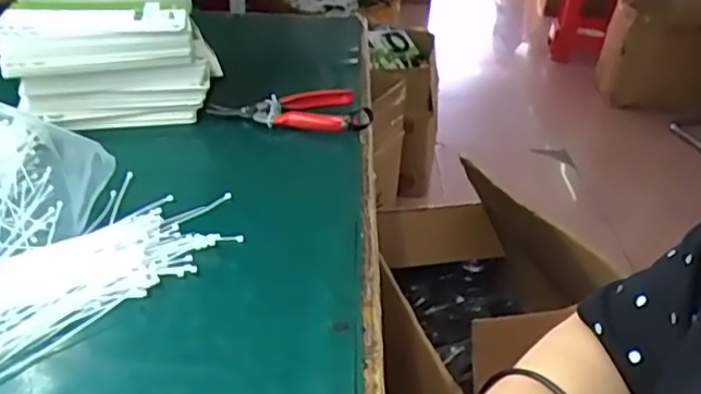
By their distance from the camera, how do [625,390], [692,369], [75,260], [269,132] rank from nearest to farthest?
[692,369] < [625,390] < [75,260] < [269,132]

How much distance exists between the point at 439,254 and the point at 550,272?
278mm

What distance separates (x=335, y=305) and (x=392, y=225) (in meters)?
0.943

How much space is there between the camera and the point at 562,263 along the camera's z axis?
1504 millimetres

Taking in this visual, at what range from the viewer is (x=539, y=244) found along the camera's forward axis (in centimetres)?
150.9

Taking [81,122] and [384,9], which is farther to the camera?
[384,9]

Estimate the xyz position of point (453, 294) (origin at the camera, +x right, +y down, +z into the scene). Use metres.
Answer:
(0.226, 0.214, 1.461)

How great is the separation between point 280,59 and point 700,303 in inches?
36.40

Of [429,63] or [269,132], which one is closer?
[269,132]

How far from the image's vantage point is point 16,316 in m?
0.435

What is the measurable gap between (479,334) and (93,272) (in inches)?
24.65

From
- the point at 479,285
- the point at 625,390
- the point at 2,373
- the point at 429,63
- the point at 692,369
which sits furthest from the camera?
the point at 429,63

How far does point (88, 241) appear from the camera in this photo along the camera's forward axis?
0.491 metres

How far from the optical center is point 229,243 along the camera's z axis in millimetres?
515

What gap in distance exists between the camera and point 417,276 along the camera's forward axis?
4.768 feet

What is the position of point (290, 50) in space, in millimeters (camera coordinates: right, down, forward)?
(-101, -244, 1108)

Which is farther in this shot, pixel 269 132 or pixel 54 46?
pixel 269 132

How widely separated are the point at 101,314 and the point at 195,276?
0.070 m

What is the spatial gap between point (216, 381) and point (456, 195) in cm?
185.1

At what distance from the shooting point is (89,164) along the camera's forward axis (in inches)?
21.66

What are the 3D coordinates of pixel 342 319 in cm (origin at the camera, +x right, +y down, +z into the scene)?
(-0.6, 8.3, 44.8)

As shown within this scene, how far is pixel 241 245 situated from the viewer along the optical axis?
20.44 inches

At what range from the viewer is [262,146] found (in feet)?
2.276
